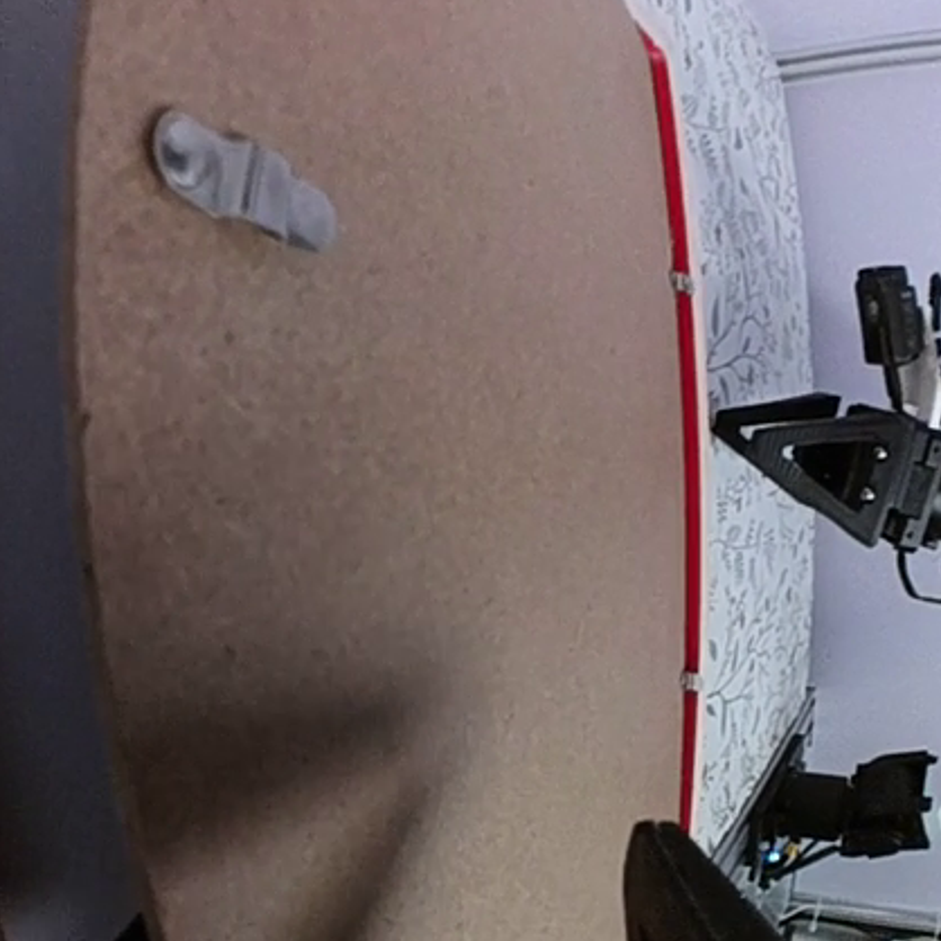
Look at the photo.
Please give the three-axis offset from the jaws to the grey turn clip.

2.4 cm to the left, 8.3 cm up and 2.0 cm forward.

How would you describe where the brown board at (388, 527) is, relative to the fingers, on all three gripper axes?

0.9 cm to the left, 3.3 cm up and 3.3 cm forward.

